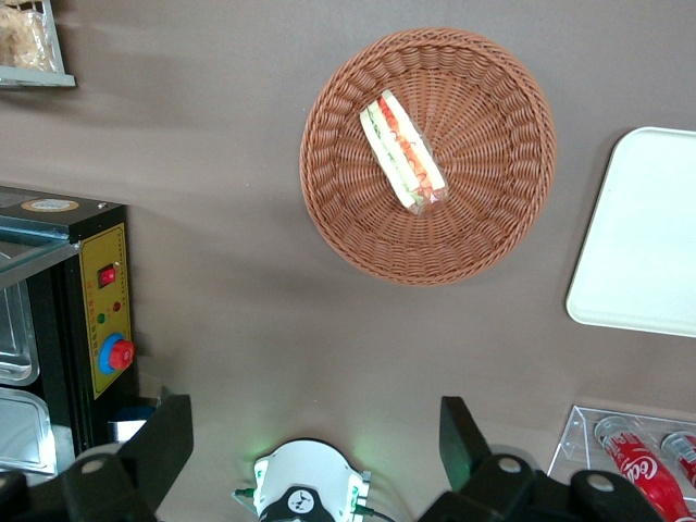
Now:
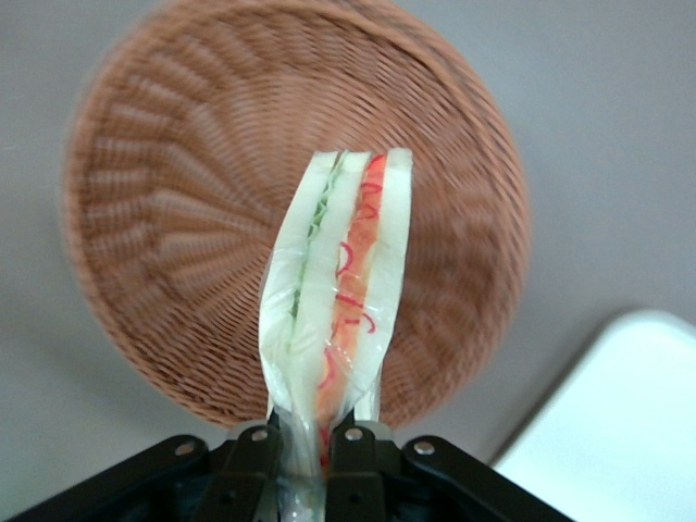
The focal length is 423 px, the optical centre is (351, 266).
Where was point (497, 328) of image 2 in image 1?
[551, 165]
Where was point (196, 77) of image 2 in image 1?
[347, 102]
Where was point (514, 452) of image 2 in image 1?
[589, 245]
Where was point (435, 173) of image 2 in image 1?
[487, 101]
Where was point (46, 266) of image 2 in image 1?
[282, 244]
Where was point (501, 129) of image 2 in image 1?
[517, 64]
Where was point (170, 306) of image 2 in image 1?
[364, 234]
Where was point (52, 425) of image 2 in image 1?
[309, 341]
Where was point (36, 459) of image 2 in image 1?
[305, 367]
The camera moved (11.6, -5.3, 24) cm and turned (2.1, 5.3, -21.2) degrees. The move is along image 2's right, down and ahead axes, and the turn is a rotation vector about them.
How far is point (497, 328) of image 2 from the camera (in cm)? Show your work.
In image 1: (551, 165)
Lens distortion: small
Corrected for the turn = (551, 165) rotated by (-2.1, -5.3, 21.2) degrees = (524, 253)
Parallax in y = 253 - 328 = -75 px
Pixels from centre = 253 - 266 = -13 px
Depth = (focal length · move down - pixels from centre · move ahead) / parallax = (423 · (-5.3) - (-13) · 24) / (-75) = (-2241.9 - (-312)) / (-75) = -1929.9 / (-75) = 25.7 cm
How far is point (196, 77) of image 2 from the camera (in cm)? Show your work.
In image 1: (347, 102)
Lens distortion: small
Corrected for the turn = (347, 102) rotated by (-2.1, -5.3, 21.2) degrees = (365, 122)
Parallax in x = 365 - 196 = 169 px
Pixels from centre = 365 - 351 = 14 px
Depth = (focal length · move right - pixels from centre · move ahead) / parallax = (423 · 11.6 - 14 · 24) / 169 = (4906.8 - 336) / 169 = 4570.8 / 169 = 27.0 cm
